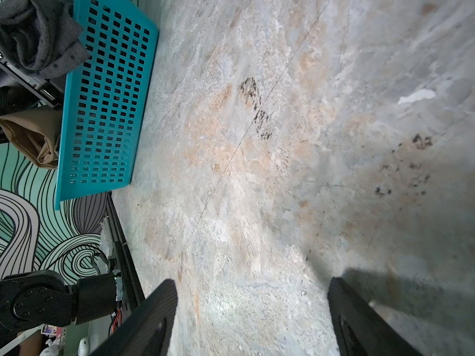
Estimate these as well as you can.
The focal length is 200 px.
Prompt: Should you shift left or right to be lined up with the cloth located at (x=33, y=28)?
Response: Going by the photo, left.

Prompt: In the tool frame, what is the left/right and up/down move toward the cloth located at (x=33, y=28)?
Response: It's 25.6 cm to the left and 12.9 cm up.

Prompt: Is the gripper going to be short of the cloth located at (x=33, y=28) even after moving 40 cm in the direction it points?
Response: No.

